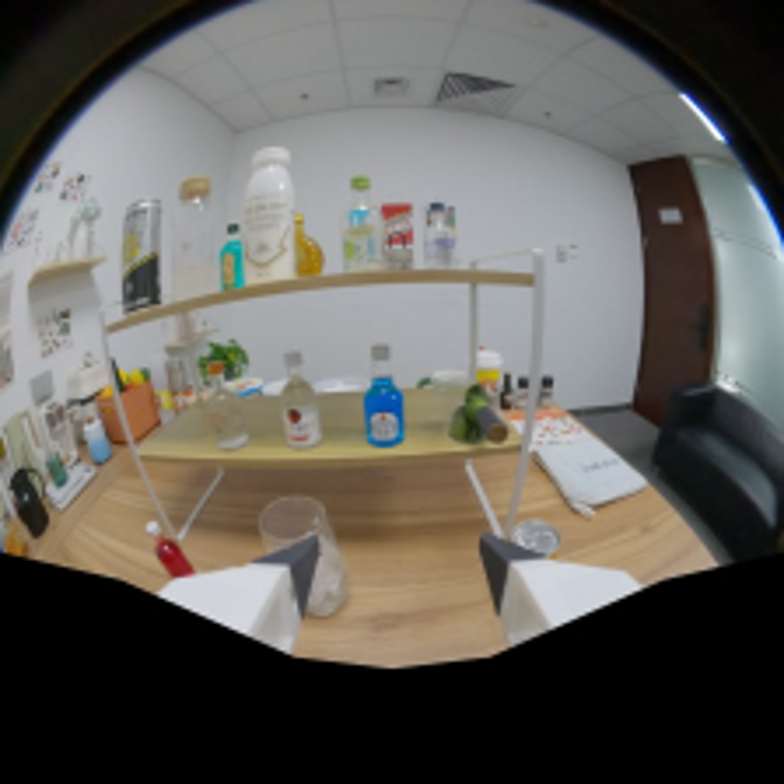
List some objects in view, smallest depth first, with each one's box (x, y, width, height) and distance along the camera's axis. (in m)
1. white plastic bottle: [242, 147, 56, 137], 0.228 m
2. clear glass bottle: [343, 175, 39, 98], 0.235 m
3. clear glass bottle: [172, 175, 45, 126], 0.243 m
4. small red bottle: [147, 522, 49, 56], 0.247 m
5. clear glass cup: [259, 497, 87, 119], 0.269 m
6. clear glass bottle: [203, 360, 45, 92], 0.285 m
7. clear glass bottle: [280, 350, 42, 98], 0.289 m
8. clear glass bottle: [364, 346, 42, 102], 0.291 m
9. clear glass bottle: [424, 203, 31, 67], 0.333 m
10. teal bottle: [220, 224, 25, 66], 0.339 m
11. clear glass bottle: [294, 214, 32, 62], 0.343 m
12. two-tier wooden shelf: [102, 252, 440, 287], 0.389 m

